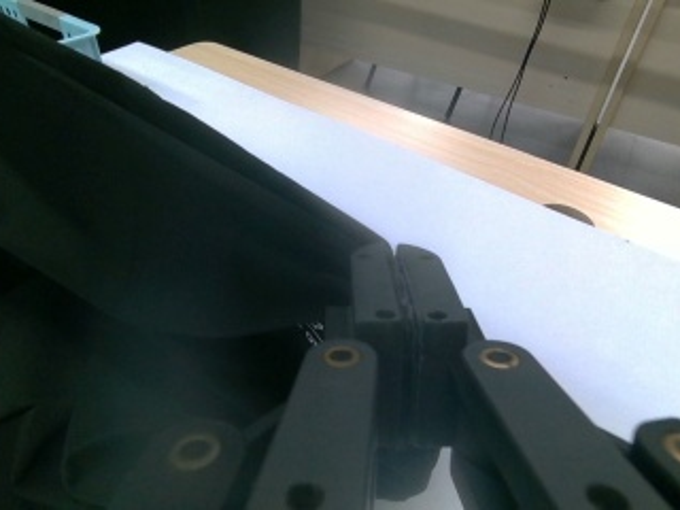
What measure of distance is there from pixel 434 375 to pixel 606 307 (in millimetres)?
252

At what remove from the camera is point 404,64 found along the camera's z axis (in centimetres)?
152.4

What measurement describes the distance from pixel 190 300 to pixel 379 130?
351 mm

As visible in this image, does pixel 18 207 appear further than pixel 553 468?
Yes

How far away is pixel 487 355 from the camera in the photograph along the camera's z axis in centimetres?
6.9

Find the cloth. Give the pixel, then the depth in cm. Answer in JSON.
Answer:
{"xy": [92, 192], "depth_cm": 17.5}

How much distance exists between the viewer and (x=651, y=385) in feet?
0.795

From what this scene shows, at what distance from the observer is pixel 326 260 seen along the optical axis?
0.462 ft

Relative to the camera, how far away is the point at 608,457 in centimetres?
5.0

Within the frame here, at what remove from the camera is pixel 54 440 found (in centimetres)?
20.6

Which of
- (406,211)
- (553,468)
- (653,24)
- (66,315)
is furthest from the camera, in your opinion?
(653,24)

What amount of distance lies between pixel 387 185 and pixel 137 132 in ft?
0.785

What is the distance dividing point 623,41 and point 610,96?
0.473 feet

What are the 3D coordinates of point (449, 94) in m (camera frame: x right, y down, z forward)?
(0.430, -0.629, 1.797)

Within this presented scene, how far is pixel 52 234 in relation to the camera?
0.616ft

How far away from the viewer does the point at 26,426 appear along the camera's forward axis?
211 millimetres

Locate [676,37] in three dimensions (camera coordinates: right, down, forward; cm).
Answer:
(82.3, -53.3, 110.0)

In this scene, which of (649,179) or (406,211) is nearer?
(406,211)
